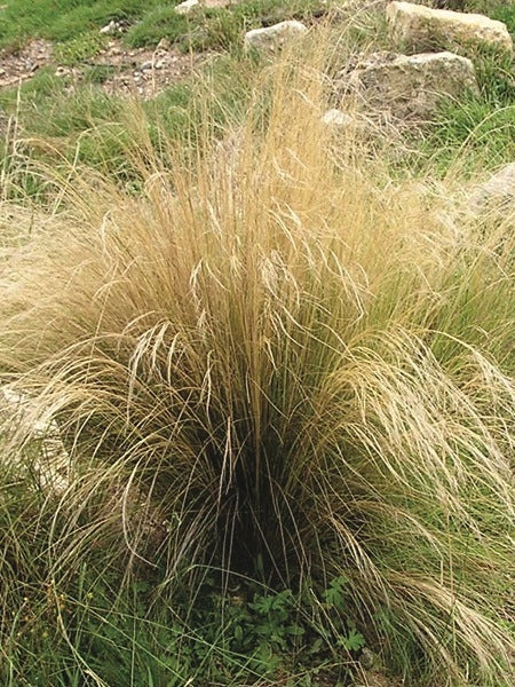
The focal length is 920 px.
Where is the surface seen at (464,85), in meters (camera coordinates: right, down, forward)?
(1.10, -1.38, 4.93)

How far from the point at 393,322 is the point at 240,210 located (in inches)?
17.5

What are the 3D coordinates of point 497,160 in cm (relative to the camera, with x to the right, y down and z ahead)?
(102, -77, 392)

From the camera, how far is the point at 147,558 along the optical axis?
2.11 metres

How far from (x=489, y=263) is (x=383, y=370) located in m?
0.81

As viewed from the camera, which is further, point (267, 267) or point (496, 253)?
point (496, 253)

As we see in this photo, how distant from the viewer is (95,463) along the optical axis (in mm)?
2027

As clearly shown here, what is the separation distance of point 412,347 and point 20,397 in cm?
88

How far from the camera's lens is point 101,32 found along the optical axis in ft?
24.5

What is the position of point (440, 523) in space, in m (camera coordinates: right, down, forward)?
(0.42, 0.42, 2.14)

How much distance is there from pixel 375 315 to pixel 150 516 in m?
0.75

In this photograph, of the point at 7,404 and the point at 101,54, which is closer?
the point at 7,404

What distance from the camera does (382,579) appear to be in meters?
2.03

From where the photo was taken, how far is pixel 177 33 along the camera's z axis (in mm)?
7023

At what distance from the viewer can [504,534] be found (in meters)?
2.16

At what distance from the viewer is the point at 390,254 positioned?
2312 millimetres

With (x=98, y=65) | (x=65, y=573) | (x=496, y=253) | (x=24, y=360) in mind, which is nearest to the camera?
(x=65, y=573)

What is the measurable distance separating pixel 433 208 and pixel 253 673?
4.41ft

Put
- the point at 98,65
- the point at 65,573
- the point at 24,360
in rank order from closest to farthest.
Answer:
the point at 65,573, the point at 24,360, the point at 98,65

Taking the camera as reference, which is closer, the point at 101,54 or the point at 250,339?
the point at 250,339

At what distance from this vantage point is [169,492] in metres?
2.06

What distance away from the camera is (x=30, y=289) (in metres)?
2.26

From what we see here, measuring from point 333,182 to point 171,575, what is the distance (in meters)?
1.15
